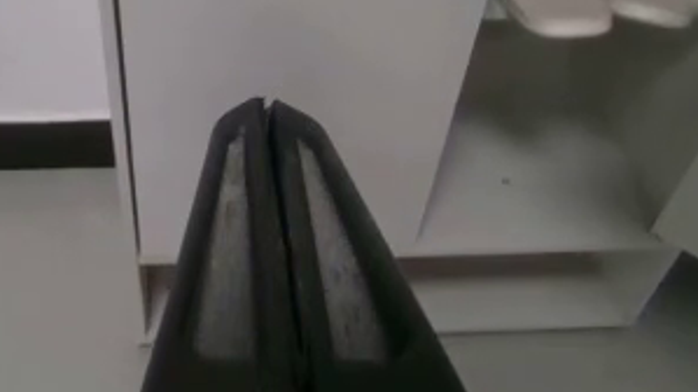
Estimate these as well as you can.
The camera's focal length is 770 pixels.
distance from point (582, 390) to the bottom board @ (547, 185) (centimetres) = 20
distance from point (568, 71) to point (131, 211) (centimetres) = 53
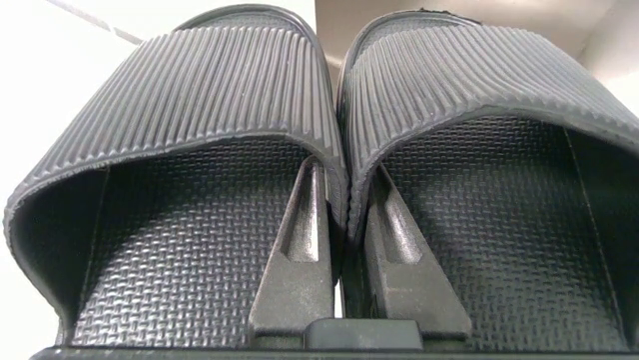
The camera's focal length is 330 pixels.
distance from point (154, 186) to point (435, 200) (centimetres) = 15
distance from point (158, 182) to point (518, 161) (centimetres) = 19
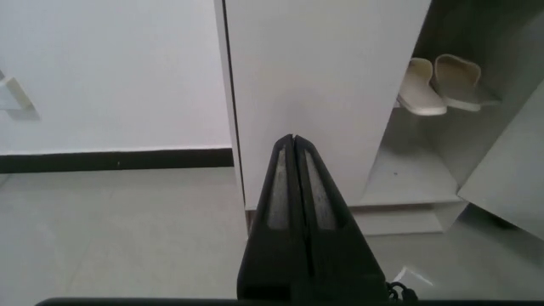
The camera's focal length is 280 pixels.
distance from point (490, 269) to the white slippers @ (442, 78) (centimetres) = 46
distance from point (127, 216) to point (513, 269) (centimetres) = 94
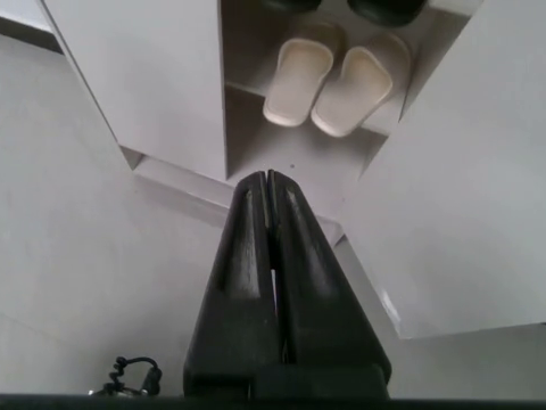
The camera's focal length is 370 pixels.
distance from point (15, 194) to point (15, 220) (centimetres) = 8
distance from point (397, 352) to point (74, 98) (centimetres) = 104
